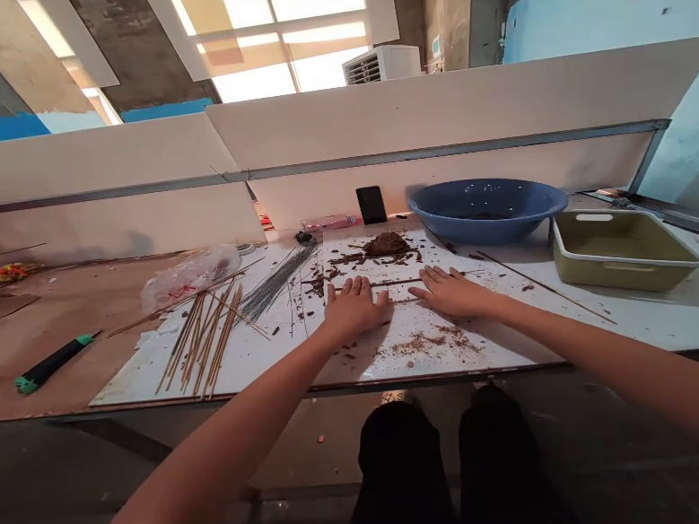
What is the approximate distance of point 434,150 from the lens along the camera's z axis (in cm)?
73.3

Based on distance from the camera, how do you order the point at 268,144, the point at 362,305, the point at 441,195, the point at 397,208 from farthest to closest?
the point at 397,208 > the point at 441,195 > the point at 268,144 > the point at 362,305

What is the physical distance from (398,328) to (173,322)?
491mm

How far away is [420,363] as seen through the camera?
42.3 cm

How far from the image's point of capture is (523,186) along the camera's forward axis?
2.449ft

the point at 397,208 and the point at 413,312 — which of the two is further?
the point at 397,208

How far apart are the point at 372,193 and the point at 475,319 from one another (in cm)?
61.3

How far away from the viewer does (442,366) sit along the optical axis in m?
0.411

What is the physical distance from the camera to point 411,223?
0.900m

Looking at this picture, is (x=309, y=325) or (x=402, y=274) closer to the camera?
(x=309, y=325)

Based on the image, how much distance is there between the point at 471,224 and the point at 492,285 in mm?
231

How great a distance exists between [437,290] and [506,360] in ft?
0.534

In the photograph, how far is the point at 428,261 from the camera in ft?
2.159

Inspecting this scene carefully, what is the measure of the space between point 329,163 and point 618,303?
765 mm

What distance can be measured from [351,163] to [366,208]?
21.5 cm

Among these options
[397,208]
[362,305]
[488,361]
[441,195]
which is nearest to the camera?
[488,361]

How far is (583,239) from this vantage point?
2.140 feet

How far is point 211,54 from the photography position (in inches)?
131.03

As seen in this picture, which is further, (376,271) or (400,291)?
(376,271)

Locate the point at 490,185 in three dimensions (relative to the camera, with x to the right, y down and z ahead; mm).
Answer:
(419, -302, 769)

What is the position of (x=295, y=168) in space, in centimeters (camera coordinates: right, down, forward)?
(-15.8, -37.5, 81.3)

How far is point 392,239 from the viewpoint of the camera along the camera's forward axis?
720 millimetres

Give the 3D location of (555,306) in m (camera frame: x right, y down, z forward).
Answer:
(0.362, 0.102, 0.474)
